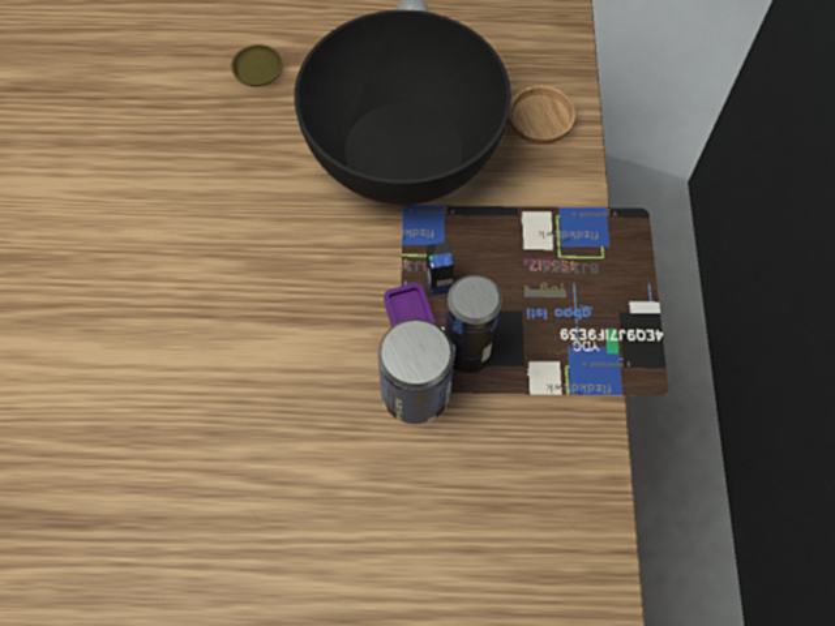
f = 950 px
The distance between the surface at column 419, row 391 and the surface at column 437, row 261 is 16.4 cm.
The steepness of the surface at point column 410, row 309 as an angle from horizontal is 0 degrees.
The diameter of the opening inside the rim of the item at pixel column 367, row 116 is 23.1 cm.
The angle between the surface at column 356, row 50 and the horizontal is 74 degrees.
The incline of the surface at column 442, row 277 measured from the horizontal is 90 degrees.
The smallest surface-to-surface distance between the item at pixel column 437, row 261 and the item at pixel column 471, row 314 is 4.8 cm.
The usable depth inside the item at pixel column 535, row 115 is 1.2 cm.
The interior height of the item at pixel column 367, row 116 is 10.8 cm.
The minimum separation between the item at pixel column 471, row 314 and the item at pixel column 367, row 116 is 12.6 cm.
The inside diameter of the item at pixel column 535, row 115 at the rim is 7.4 cm.
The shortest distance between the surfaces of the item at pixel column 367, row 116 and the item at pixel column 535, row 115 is 4.6 cm.
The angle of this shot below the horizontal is 64 degrees.
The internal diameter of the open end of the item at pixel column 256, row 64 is 5.9 cm.
